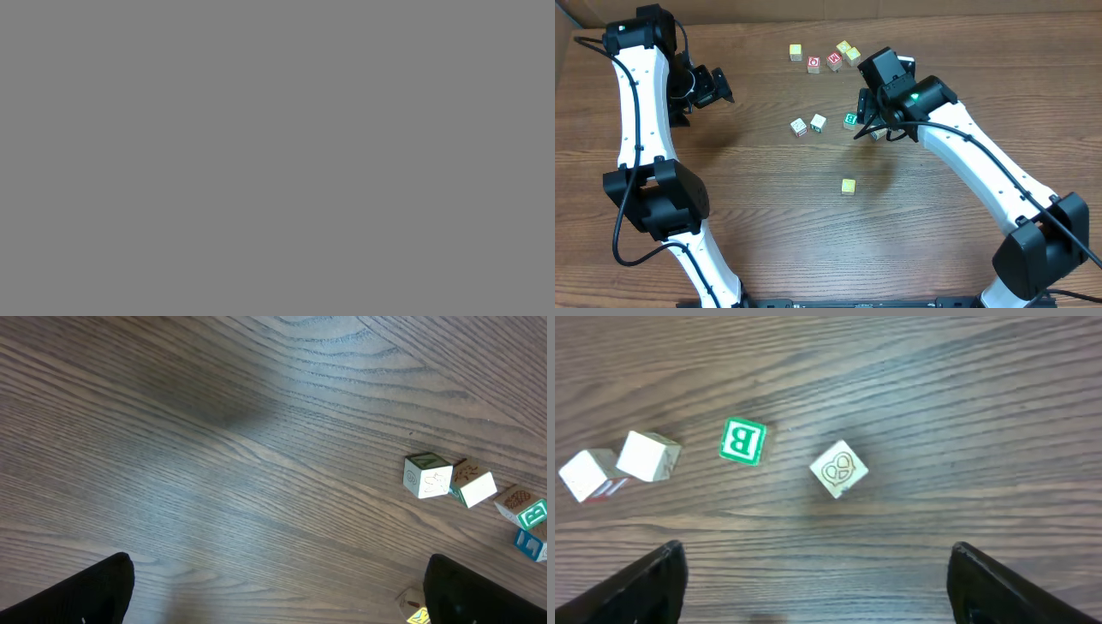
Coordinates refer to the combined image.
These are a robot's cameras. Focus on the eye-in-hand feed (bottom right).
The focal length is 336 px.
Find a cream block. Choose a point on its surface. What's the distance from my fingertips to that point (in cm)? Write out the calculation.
Where the fingertips would meet: pixel (814, 559), depth ≈ 9.5 cm
Cream block: pixel (839, 468), depth ≈ 22.8 cm
Forward = object depth - fingertip depth = 22.8 - 9.5 = 13.3 cm
Right of the fingertips ≈ 1.7 cm
Down from the fingertips ≈ -1.3 cm
Total distance = √(forward² + right² + down²) = √(13.3² + 1.7² + (-1.3)²) = 13.5 cm
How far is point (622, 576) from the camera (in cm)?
7.0
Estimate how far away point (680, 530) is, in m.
0.273
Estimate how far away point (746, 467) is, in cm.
26.8
